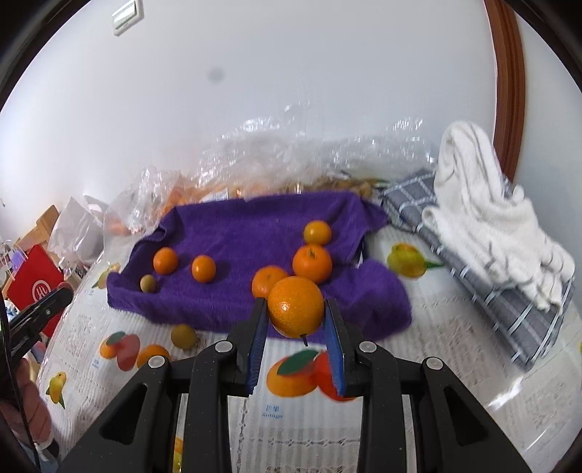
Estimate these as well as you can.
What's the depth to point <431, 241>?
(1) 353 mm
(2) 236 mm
(2)
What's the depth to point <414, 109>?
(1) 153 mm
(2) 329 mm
(2)
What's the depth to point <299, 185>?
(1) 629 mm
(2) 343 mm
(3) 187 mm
(2)
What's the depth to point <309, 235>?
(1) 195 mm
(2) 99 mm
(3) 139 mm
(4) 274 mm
(4)
